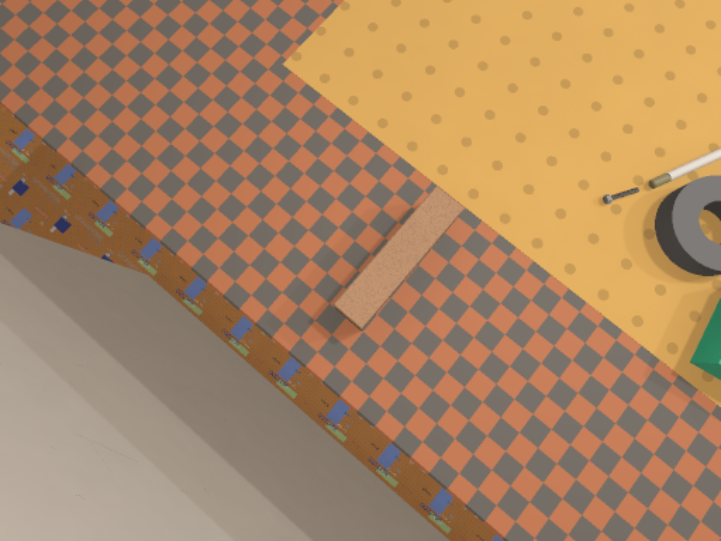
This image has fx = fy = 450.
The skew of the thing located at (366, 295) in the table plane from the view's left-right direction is 49°.
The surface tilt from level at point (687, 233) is 0°.
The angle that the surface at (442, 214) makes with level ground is 0°.
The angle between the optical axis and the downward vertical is 10°.
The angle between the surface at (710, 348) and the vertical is 0°.
